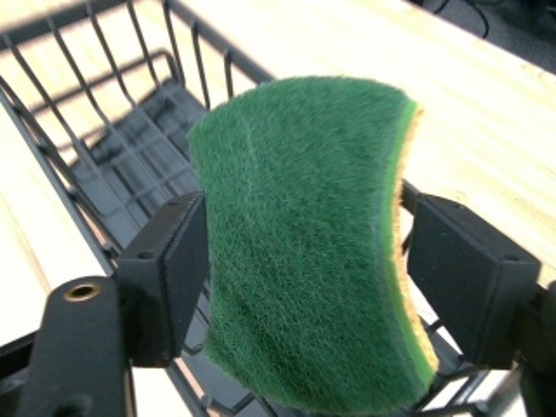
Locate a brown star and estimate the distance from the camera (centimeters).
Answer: brown star not found
